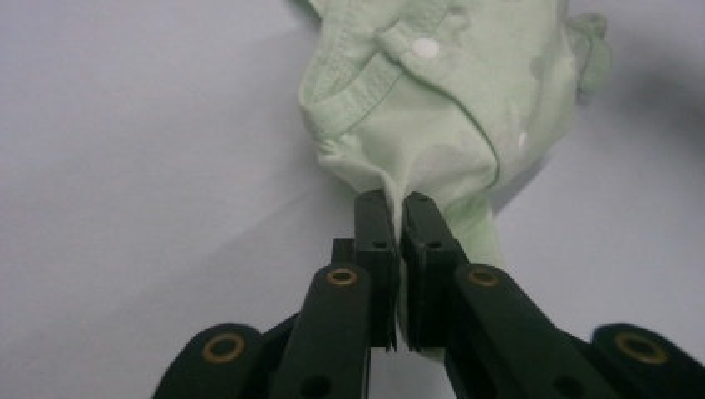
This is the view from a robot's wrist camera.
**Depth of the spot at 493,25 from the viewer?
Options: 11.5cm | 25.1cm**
11.5cm

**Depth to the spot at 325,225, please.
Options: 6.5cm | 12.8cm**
12.8cm

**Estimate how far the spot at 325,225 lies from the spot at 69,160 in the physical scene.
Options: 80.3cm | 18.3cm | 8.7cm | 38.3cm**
8.7cm

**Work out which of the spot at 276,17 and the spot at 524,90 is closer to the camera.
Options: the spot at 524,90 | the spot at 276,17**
the spot at 524,90

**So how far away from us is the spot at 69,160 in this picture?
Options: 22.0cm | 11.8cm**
11.8cm

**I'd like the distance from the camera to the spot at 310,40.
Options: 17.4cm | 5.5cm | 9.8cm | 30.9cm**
17.4cm

